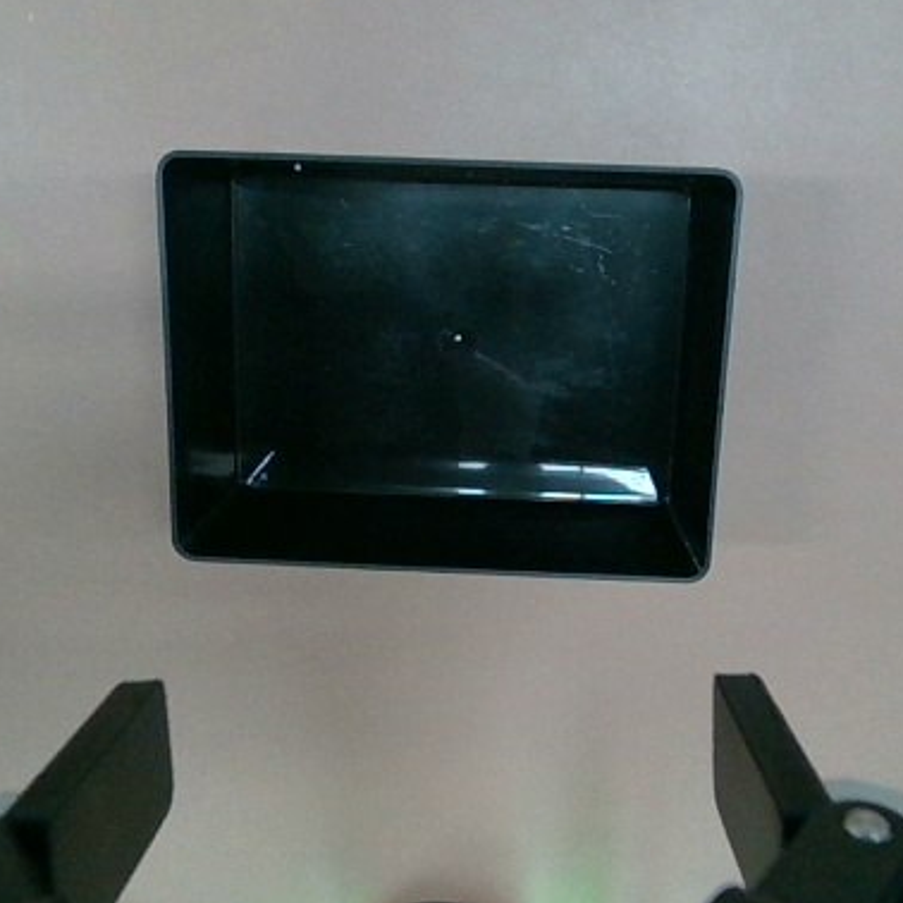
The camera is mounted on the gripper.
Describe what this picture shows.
An empty black rectangular open-top box sits on a plain pinkish-grey surface, with two dark gripper fingers at the bottom corners.
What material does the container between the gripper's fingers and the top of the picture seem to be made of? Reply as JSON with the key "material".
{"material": "plastic"}
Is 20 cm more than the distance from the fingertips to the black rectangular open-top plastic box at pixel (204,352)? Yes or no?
no
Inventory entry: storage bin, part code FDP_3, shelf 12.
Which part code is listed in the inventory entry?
FDP_3
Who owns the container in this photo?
The photo can't tell me who owns it.
